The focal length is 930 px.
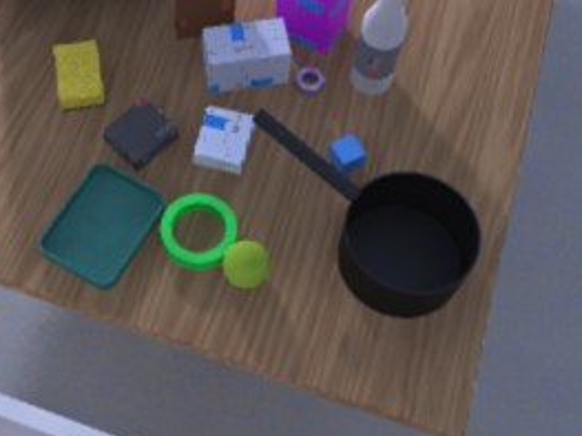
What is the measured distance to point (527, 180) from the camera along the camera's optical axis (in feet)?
6.791

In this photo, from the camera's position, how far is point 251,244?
1235mm

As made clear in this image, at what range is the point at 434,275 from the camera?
129.0 cm

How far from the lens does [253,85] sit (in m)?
1.397

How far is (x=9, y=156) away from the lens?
132.1 centimetres

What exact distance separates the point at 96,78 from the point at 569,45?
129.0 centimetres

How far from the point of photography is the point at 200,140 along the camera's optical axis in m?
1.322

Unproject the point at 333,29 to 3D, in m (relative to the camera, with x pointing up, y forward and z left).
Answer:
(0.281, 1.393, -0.062)

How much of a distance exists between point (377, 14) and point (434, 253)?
1.087 feet

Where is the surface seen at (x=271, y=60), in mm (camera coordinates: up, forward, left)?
(229, 1348, 29)

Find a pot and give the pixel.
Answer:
[395, 233]

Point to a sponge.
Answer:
(78, 76)

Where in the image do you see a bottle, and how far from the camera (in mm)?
(381,36), 1284 mm

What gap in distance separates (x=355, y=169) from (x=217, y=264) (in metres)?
0.245

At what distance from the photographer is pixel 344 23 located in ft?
4.724

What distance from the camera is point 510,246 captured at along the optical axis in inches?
78.73
